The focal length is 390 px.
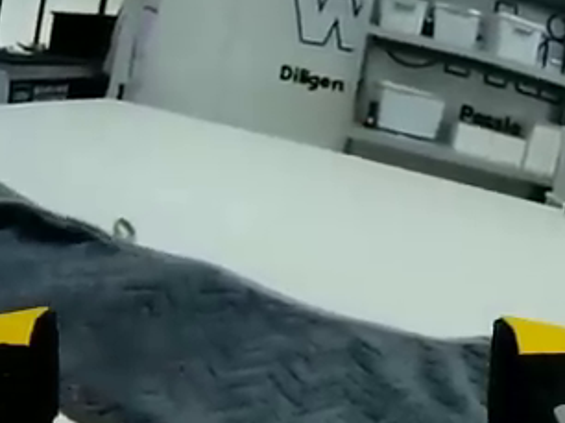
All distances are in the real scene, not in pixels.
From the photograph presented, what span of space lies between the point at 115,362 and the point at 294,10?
8.988 ft

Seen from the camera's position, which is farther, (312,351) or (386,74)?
(386,74)

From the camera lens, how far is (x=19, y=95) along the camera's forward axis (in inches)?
76.33

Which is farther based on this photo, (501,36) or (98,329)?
(501,36)

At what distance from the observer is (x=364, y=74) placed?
8.103ft

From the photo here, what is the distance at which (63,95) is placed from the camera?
7.552 feet

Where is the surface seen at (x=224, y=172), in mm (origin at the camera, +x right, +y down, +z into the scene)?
(-97, -64, 651)

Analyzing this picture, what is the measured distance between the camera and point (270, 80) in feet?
8.792

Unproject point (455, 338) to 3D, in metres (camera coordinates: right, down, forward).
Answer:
(0.137, 0.107, 0.282)

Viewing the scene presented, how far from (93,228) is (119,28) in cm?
258.8

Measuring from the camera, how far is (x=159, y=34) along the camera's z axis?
2626 millimetres

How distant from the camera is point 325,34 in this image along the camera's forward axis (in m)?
2.504

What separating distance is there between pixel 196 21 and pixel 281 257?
2659 mm

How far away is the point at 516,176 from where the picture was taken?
198.5cm

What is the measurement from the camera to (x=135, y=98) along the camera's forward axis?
2.772 meters

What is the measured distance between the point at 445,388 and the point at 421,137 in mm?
2175

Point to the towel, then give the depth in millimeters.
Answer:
(207, 357), 233 millimeters
